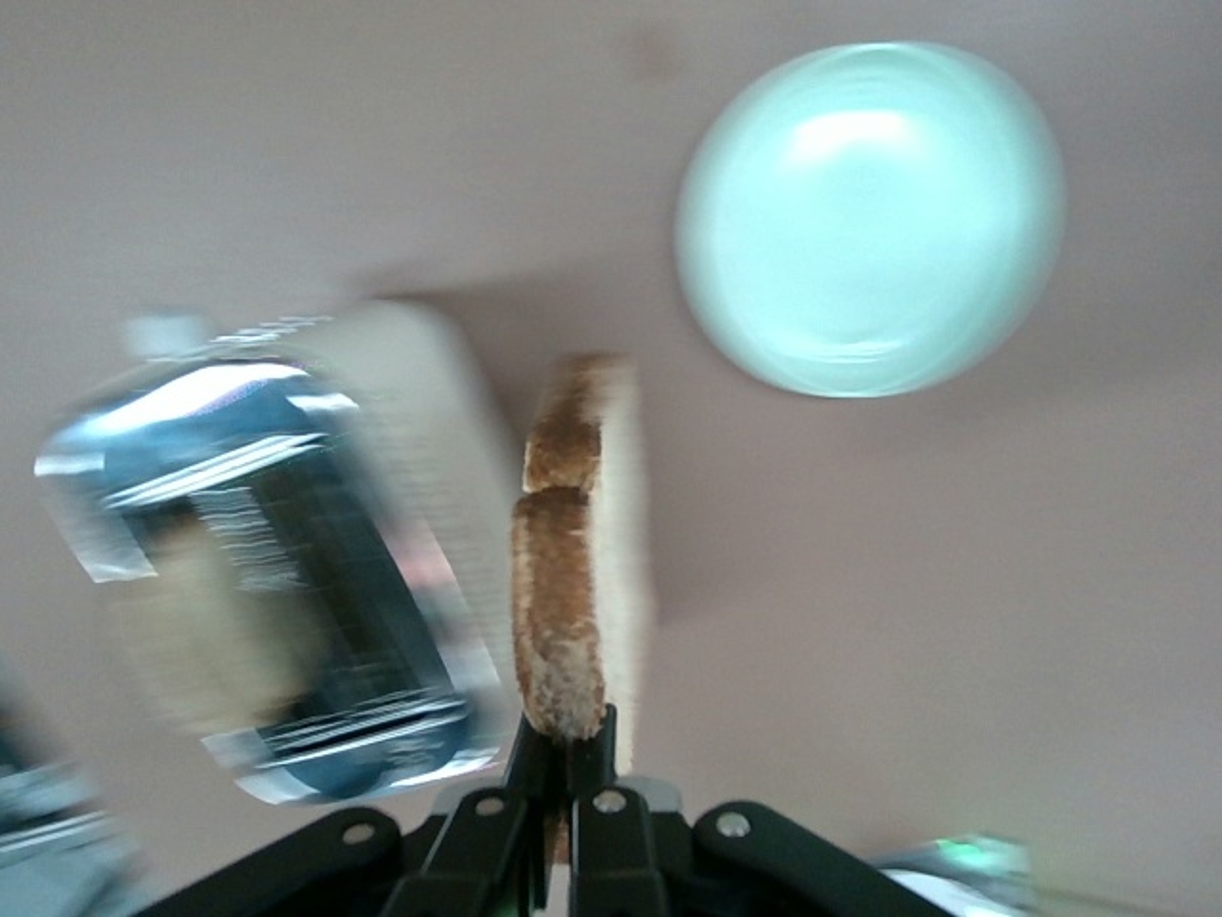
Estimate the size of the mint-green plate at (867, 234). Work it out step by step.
True size ≈ 23.0 cm
Edge pixels: (678, 220), (1060, 220)
Size in the image = 1060 - 678 = 382 px
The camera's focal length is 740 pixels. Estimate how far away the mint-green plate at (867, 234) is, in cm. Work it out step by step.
Distance = focal length * true size / size in the image = 740 * 23.0 / 382 = 44.6 cm
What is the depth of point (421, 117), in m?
0.448
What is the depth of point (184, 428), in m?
0.330
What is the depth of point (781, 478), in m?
0.513
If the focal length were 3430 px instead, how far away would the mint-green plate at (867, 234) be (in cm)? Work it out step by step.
Distance = focal length * true size / size in the image = 3430 * 23.0 / 382 = 206.5 cm
